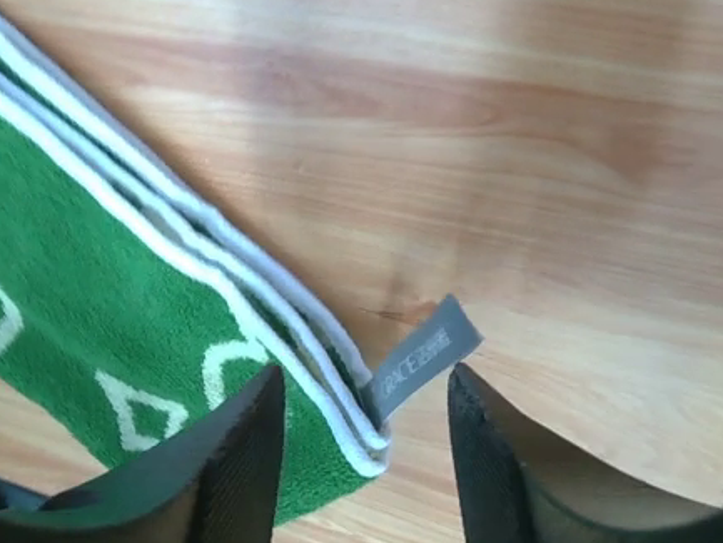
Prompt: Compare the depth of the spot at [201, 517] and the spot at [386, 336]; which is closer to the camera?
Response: Closer: the spot at [201, 517]

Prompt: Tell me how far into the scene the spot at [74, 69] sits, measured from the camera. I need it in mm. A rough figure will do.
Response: Depth: 176 millimeters.

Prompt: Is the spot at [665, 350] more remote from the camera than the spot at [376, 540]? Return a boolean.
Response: False

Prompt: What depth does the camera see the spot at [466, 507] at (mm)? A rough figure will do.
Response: Roughly 123 millimeters from the viewpoint.

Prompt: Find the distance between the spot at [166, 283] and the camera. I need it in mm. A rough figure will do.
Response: About 196 millimeters from the camera.

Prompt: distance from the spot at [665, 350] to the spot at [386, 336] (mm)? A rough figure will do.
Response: approx 76 millimeters

